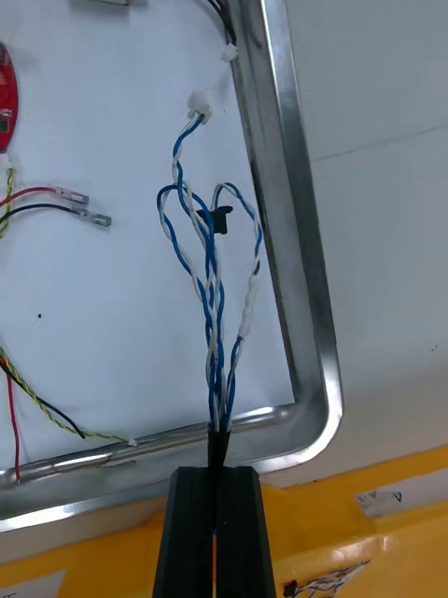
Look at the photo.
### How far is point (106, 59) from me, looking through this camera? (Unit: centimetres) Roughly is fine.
19 centimetres

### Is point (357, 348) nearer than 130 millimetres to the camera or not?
no

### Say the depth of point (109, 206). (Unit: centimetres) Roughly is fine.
21 centimetres

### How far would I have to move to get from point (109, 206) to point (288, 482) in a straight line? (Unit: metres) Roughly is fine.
0.23 metres

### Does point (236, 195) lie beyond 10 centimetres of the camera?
yes

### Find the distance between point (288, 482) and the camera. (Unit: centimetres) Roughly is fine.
27 centimetres

